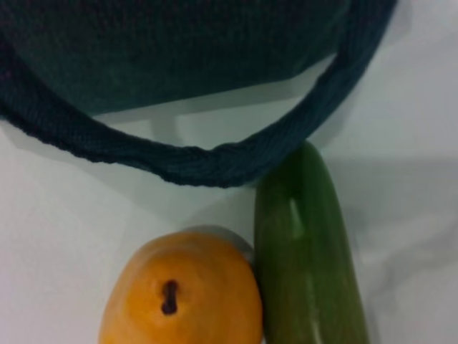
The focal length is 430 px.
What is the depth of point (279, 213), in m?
0.21
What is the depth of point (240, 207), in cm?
25.5
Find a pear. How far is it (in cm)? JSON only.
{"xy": [182, 290], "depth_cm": 15.5}
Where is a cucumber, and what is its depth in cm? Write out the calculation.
Location: (308, 250)
Opposite edges: (254, 260), (348, 240)
Size in the image = √((348 − 254)² + (260 − 240)²) = 96 px
True size ≈ 4.6 cm
Distance = focal length × true size / size in the image = 430 × 4.6 / 96 = 20.6 cm
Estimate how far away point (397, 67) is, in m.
0.27
